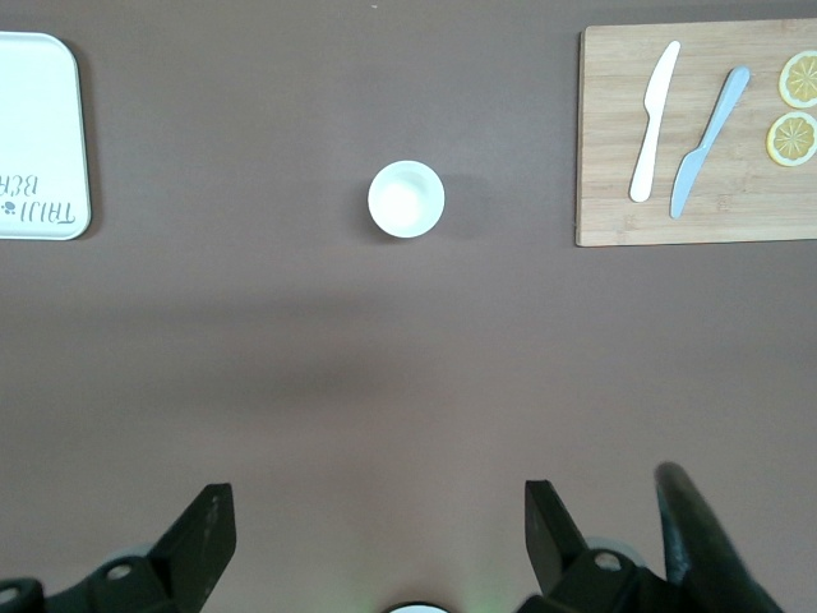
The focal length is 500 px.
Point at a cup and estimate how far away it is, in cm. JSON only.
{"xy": [405, 198], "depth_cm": 52.2}
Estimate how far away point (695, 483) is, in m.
0.649
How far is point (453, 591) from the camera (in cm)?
67.3
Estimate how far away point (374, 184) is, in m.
0.495
